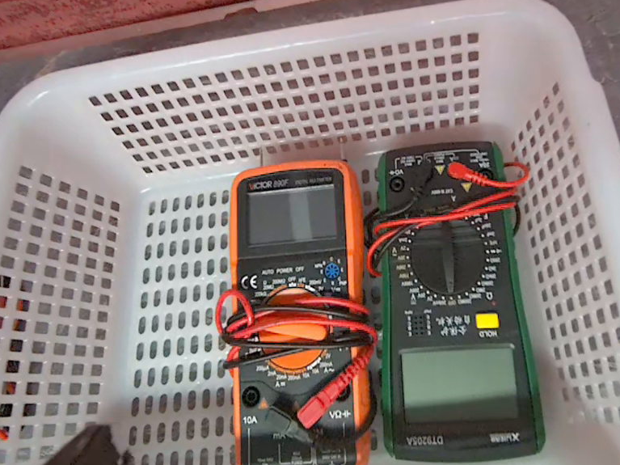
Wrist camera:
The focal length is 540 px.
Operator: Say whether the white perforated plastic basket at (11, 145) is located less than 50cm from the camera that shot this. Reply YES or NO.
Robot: YES.
